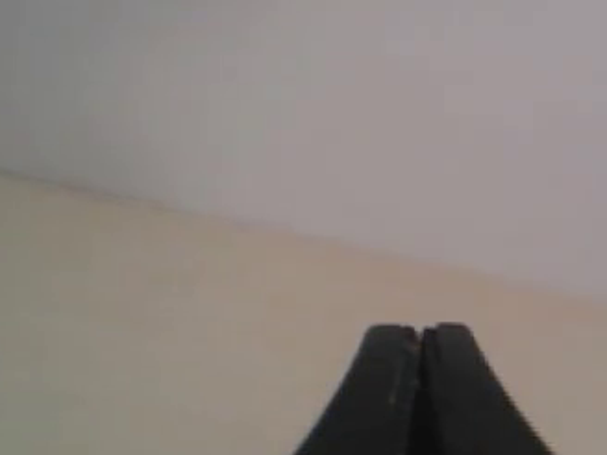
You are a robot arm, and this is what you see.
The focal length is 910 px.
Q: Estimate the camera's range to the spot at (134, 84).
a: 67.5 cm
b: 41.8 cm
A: a: 67.5 cm
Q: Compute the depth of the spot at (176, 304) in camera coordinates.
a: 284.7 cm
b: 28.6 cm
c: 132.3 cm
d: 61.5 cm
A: d: 61.5 cm
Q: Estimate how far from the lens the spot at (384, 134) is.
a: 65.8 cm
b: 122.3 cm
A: a: 65.8 cm
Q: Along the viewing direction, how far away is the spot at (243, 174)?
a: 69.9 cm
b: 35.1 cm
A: a: 69.9 cm
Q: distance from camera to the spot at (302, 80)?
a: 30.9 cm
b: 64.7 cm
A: b: 64.7 cm
